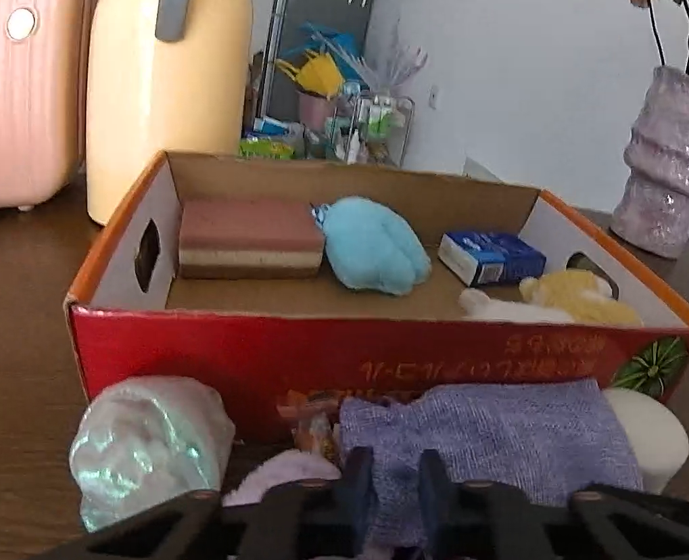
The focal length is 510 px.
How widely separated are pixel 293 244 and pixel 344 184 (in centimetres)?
8.4

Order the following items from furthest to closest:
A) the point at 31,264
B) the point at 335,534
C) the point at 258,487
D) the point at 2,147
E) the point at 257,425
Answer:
the point at 2,147 > the point at 31,264 > the point at 257,425 > the point at 258,487 > the point at 335,534

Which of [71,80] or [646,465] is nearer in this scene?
[646,465]

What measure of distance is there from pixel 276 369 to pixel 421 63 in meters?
2.04

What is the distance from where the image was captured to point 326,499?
0.10 m

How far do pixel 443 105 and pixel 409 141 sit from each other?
325 millimetres

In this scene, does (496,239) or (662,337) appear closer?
(662,337)

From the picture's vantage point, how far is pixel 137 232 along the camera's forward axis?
267 mm

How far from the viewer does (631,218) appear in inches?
22.78

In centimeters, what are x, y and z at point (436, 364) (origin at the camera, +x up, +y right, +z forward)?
(-3.6, 3.9, 20.9)

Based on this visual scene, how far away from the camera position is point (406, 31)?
7.094 ft

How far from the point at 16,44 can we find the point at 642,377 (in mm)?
516

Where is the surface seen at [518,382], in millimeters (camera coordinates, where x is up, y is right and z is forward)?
(-47, 81, 224)

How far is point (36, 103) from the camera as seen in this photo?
0.35m

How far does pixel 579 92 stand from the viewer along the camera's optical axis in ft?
3.45

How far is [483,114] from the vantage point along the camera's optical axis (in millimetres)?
1482

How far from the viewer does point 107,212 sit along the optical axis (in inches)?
15.27
